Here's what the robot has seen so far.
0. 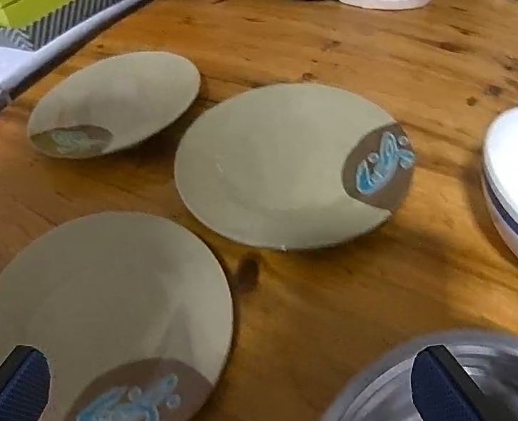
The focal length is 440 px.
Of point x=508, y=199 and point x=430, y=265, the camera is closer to point x=508, y=199.
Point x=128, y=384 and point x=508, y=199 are 7.9 inches apart.
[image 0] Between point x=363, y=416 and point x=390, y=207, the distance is 4.7 inches.
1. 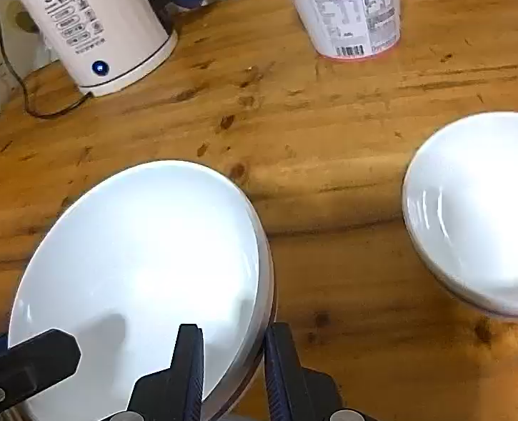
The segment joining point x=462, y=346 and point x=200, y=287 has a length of 5.4 inches.
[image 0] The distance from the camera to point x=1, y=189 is 12.2 inches.
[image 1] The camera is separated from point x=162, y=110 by 16.9 inches.
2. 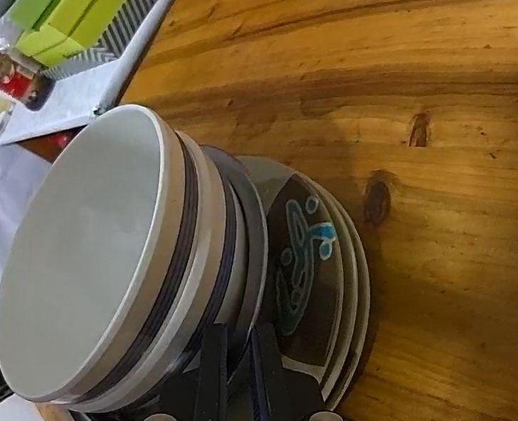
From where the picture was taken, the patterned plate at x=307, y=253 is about 6.5 inches away.
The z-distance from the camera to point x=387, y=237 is 7.1 inches.
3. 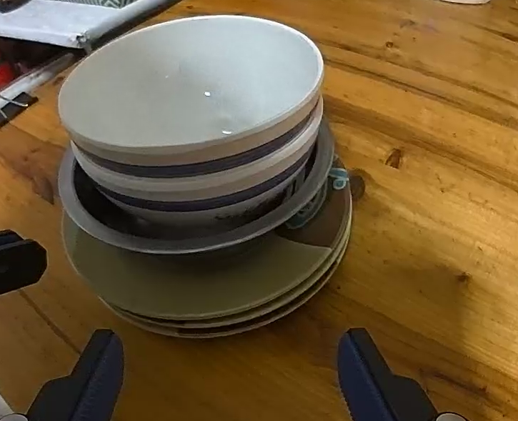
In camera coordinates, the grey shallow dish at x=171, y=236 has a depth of 6.5 inches.
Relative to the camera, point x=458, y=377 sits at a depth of 6.9 inches.
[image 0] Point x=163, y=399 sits 7.3 inches from the camera.
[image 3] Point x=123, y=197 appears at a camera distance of 6.3 inches.
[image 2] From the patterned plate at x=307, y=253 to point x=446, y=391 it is 2.9 inches.
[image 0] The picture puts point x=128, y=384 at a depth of 7.7 inches.
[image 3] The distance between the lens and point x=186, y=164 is 5.7 inches.
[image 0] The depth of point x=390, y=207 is 9.3 inches.
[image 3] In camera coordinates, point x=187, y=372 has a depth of 7.5 inches.
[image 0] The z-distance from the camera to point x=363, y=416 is 6.0 inches.
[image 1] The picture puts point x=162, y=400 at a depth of 3.4 inches.
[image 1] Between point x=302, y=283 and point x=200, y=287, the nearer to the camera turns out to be point x=200, y=287.
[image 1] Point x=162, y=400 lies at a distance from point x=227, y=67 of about 15.8 inches.
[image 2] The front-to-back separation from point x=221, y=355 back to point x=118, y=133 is 2.4 inches.
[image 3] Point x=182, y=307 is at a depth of 6.9 inches.
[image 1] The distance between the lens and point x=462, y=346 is 7.9 inches.
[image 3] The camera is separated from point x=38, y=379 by 7.4 inches.
